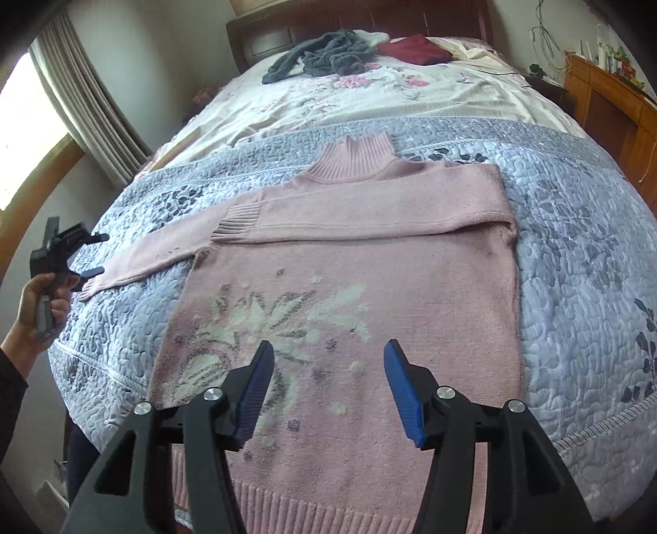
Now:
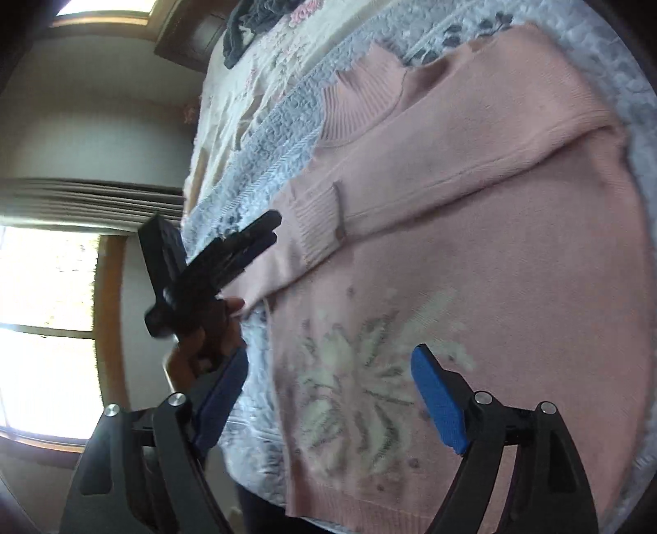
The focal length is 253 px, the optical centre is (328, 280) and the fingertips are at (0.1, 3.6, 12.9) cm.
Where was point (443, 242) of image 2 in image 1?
[368, 258]
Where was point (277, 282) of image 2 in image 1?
[213, 250]
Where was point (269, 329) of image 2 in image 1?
[186, 282]
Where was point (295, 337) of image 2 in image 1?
[210, 294]
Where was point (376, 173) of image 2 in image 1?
[337, 207]
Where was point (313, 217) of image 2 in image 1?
[270, 216]
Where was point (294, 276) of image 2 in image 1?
[231, 250]
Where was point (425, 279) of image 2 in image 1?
[346, 276]
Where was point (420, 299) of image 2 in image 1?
[338, 287]
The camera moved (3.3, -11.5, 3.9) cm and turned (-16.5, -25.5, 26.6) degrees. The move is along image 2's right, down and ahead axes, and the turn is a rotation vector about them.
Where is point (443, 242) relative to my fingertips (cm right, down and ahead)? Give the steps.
Same point in image 1: (368, 258)
Lens distortion: small
With the camera's turn undone = (368, 258) rotated by (16.5, 25.5, -26.6) degrees = (468, 118)
Shift in y = 118 - 242 = -124 px
Pixels from centre = 118 - 280 = -162 px
Depth = (focal length · move down - pixels from centre · move ahead) / shift = (253 · (-11.5) - (-162) · 3.9) / (-124) = (-2909.5 - (-631.8)) / (-124) = -2277.7 / (-124) = 18.4 cm
Right of the camera ≈ 9.1 cm
Down from the camera ≈ -3.0 cm
From the fingertips = (right, down, depth) - fingertips = (9.1, -3.0, 18.4) - (0.1, 3.6, 12.9) = (9.0, -6.6, 5.5) cm
Would the fingertips close on that exact spot? no
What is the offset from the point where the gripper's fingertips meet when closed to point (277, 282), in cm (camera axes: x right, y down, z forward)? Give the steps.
Same point in image 1: (213, 250)
Lens distortion: small
With the camera's turn undone = (213, 250) rotated by (16.5, 25.5, -26.6) degrees = (310, 209)
Shift in y = 209 - 282 = -73 px
Pixels from centre = 209 - 280 = -71 px
Depth = (focal length · move down - pixels from centre · move ahead) / shift = (253 · (-11.5) - (-71) · 3.9) / (-73) = (-2909.5 - (-276.9)) / (-73) = -2632.6 / (-73) = 36.1 cm
Right of the camera = (x - centre x) · depth / focal length = (277 - 328) · 36.1 / 253 = -7.3 cm
Down from the camera = (y - centre y) · depth / focal length = (282 - 280) · 36.1 / 253 = 0.3 cm
From the fingertips = (right, down, depth) - fingertips = (-7.3, 0.3, 36.1) - (0.1, 3.6, 12.9) = (-7.4, -3.3, 23.2) cm
Would the fingertips close on that exact spot? no
